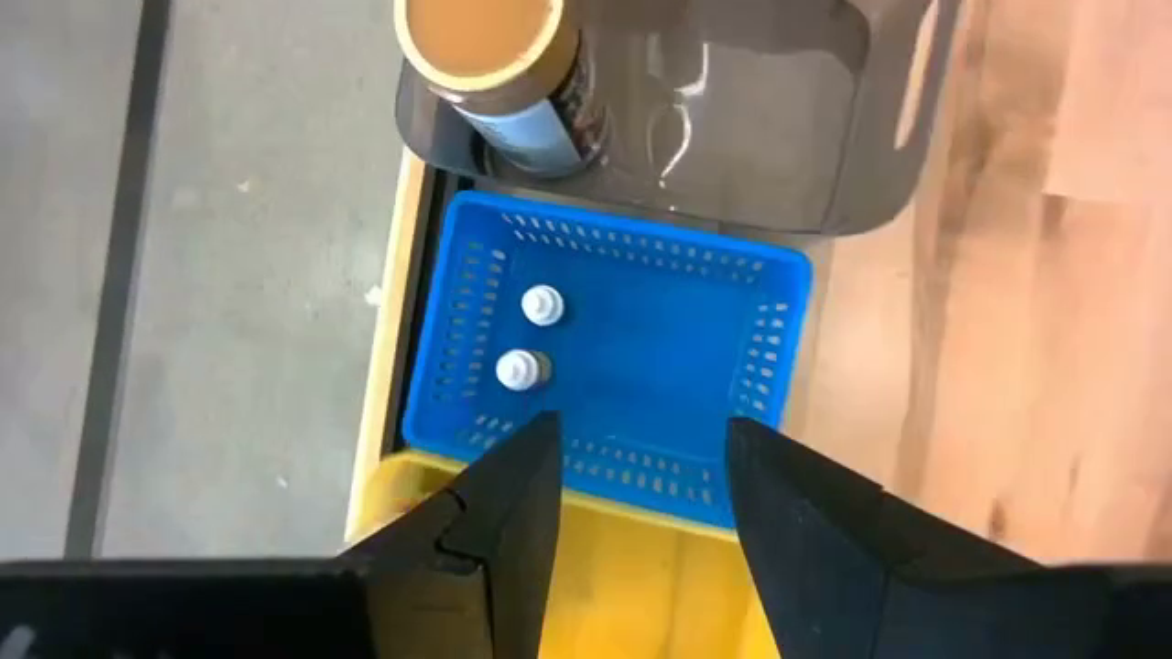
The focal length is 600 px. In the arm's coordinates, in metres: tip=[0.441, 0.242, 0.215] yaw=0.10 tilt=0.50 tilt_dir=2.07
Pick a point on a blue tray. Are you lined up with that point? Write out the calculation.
Blue tray: at (669, 346)
Spot straight below the gripper: (693, 414)
Gap right in the picture ≈ -0.011 m
Gap up in the picture ≈ 0.034 m
Picture right, in the arm's axes = (cos(yaw), sin(yaw)) = (cos(0.10), sin(0.10)) = (0.995, 0.100)
Picture up, in the arm's axes = (-sin(yaw), cos(yaw)) = (-0.100, 0.995)
Move = gap right × picture right + gap up × picture up = -0.011 × (0.995, 0.100) + 0.034 × (-0.100, 0.995) = (-0.014, 0.033) m
New position = tip + move = (0.441, 0.242) + (-0.014, 0.033) = (0.427, 0.275) m
Distance to move = √((-0.014)² + 0.033²) = 0.036 m
Lined up (within 0.02 m)? 0.036 ≥ 0.02, so no
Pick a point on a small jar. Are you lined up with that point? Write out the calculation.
Small jar: at (499, 55)
Spot straight below the gripper: (693, 414)
Gap right in the picture ≈ -0.053 m
Gap up in the picture ≈ 0.119 m
Picture right, in the arm's axes = (cos(yaw), sin(yaw)) = (cos(0.10), sin(0.10)) = (0.995, 0.100)
Picture up, in the arm's axes = (-sin(yaw), cos(yaw)) = (-0.100, 0.995)
Move = gap right × picture right + gap up × picture up = -0.053 × (0.995, 0.100) + 0.119 × (-0.100, 0.995) = (-0.065, 0.113) m
New position = tip + move = (0.441, 0.242) + (-0.065, 0.113) = (0.376, 0.355) m
Distance to move = √((-0.065)² + 0.113²) = 0.130 m
Lined up (within 0.02 m)? 0.130 ≥ 0.02, so no
